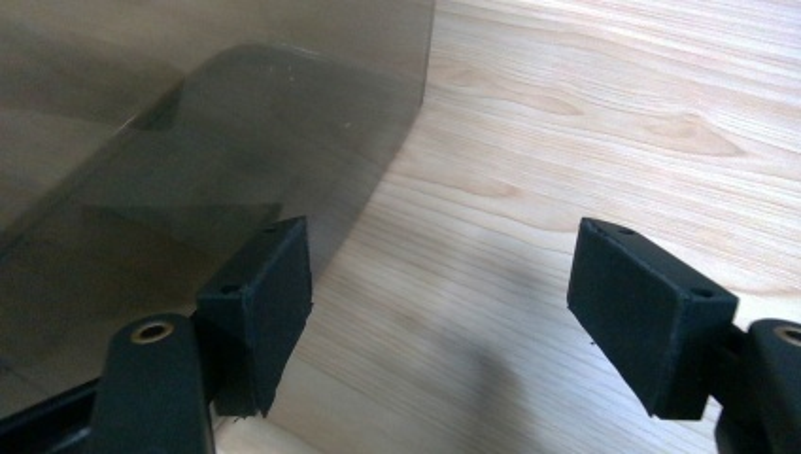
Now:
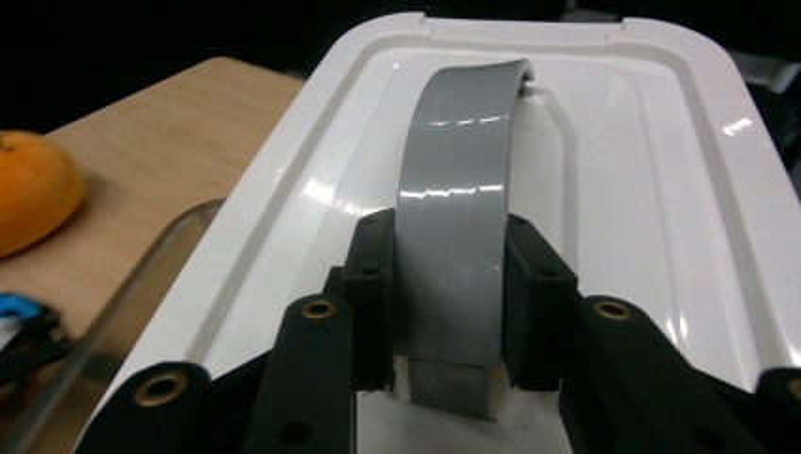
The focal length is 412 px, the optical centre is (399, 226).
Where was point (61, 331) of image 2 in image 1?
out of view
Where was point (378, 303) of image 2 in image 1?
on the gripper
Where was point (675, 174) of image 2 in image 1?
out of view
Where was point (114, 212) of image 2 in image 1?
out of view
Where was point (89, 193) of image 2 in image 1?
out of view
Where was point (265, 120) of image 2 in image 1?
out of view
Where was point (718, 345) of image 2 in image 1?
out of view
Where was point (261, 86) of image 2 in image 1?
out of view
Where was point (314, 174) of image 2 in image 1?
out of view
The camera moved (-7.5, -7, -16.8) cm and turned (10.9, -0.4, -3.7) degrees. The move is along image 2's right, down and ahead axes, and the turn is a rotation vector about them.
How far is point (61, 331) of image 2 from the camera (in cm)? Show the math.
Match in image 1: out of view, so can't triangulate
Estimated depth ≈ 27.5 cm
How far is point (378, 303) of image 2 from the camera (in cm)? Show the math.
Match in image 1: it moves with the camera, so can't triangulate
Estimated depth ≈ 7.3 cm
